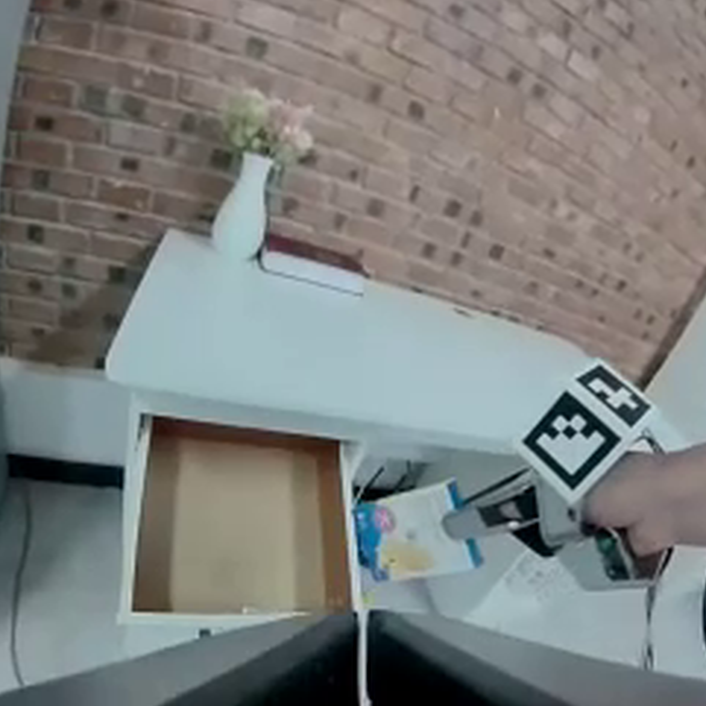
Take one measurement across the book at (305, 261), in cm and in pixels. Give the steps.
Real size ≈ 22.6 cm
Opposite edges: (263, 251), (365, 277)
Size in the image = √((365 - 263)² + (277 - 251)²) = 105 px
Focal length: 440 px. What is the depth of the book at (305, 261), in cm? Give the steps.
Depth = focal length × real size / size in the image = 440 × 22.6 / 105 = 94.7 cm
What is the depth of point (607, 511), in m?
0.290
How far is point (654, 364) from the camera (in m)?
1.867
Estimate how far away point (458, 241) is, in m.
1.201
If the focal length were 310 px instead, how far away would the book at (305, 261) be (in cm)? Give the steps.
Depth = focal length × real size / size in the image = 310 × 22.6 / 105 = 66.7 cm
